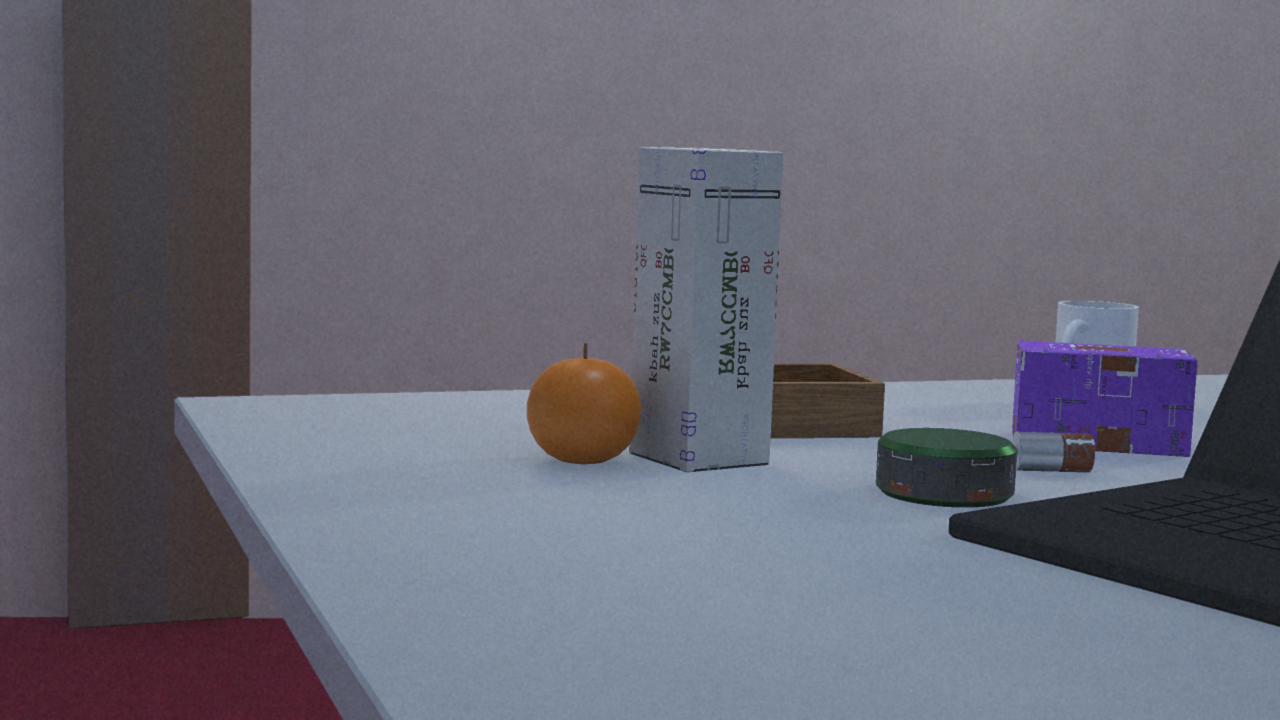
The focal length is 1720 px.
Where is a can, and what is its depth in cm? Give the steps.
Location: (946, 467)
Edges: (877, 463), (1015, 471)
Apparent size = sqrt((1015 - 877)^2 + (471 - 463)^2) = 138 px
True size: about 8.2 cm
Distance = focal length * true size / apparent size = 1720 * 8.2 / 138 = 102.2 cm
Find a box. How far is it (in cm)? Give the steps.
Location: (706, 306)
Edges: (700, 470), (711, 149)
Apparent size = sqrt((711 - 700)^2 + (470 - 149)^2) = 321 px
True size: about 20.6 cm
Distance = focal length * true size / apparent size = 1720 * 20.6 / 321 = 110.4 cm
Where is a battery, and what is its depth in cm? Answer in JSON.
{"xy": [1054, 452], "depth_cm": 114.3}
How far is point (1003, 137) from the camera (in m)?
3.685
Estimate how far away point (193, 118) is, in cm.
348.3
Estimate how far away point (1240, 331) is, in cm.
379.7
